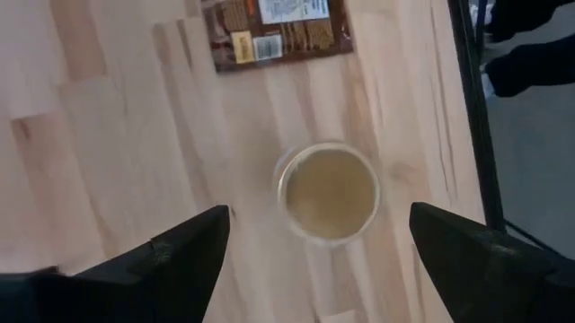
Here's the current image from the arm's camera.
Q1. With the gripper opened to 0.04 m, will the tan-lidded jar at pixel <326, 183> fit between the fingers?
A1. No

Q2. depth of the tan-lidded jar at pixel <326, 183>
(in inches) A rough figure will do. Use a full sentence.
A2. From the viewpoint of this photo, the tan-lidded jar at pixel <326, 183> is 6 in away.

